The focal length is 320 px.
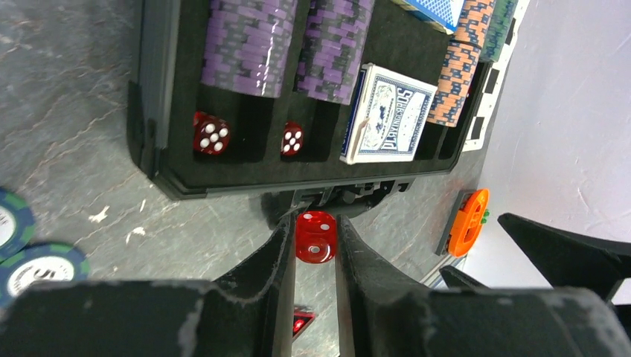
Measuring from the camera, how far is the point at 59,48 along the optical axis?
0.14m

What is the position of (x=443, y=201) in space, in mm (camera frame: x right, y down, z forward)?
(207, 37, 539)

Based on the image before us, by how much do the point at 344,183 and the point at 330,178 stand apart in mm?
17

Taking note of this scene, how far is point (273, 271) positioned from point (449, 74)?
25.2cm

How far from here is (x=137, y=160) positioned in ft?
0.50

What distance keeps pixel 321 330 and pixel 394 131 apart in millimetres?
279

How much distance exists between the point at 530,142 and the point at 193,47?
2.004ft

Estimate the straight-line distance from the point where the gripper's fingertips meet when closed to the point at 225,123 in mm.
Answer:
68

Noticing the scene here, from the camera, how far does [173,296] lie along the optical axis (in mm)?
33

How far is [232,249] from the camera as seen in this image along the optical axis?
0.26 metres

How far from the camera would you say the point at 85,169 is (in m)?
0.17

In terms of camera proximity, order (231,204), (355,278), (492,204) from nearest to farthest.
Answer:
(355,278) → (231,204) → (492,204)

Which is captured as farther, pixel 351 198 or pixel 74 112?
pixel 351 198

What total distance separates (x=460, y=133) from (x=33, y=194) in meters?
0.36

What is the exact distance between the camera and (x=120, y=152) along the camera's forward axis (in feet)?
0.57

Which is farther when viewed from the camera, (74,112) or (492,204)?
(492,204)

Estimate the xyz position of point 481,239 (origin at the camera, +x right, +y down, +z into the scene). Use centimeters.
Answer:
(36.7, 13.8, 73.3)

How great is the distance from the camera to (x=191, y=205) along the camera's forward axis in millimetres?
216

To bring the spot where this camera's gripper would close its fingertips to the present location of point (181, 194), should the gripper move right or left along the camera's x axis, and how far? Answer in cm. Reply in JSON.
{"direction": "left", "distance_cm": 6.4}

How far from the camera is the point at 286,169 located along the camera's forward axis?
19.2 cm

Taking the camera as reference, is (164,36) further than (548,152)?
No

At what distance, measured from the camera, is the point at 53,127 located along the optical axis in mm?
151

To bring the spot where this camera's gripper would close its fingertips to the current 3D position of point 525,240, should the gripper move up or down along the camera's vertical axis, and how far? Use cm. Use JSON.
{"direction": "down", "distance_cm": 3.7}

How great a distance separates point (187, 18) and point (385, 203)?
1.047 feet

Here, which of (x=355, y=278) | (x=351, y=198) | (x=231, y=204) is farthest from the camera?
(x=351, y=198)

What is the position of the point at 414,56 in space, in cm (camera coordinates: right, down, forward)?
(7.0, -9.2, 23.9)

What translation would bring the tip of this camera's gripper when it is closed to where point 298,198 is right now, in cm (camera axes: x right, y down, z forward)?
(-1.3, -0.6, 6.8)
